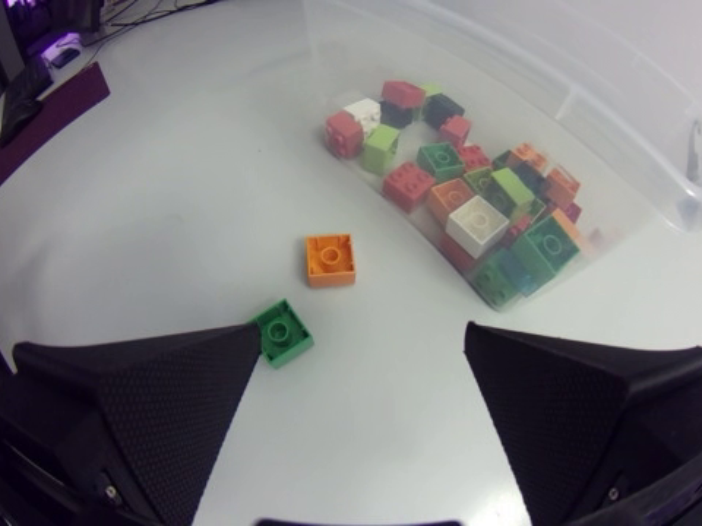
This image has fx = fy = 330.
nearer of the container @ [601, 89] and the spot at [613, 309]: The container @ [601, 89]
the green brick @ [282, 335]–the orange brick @ [329, 259] distance: 6.3 centimetres
estimated depth of the orange brick @ [329, 259]: 23.6 centimetres
foreground pick, the spot at [356, 259] vs the green brick @ [282, 335]: The green brick @ [282, 335]
depth reading for the spot at [285, 98]: 35.0 centimetres
the spot at [516, 395] distance to camera: 7.2 centimetres
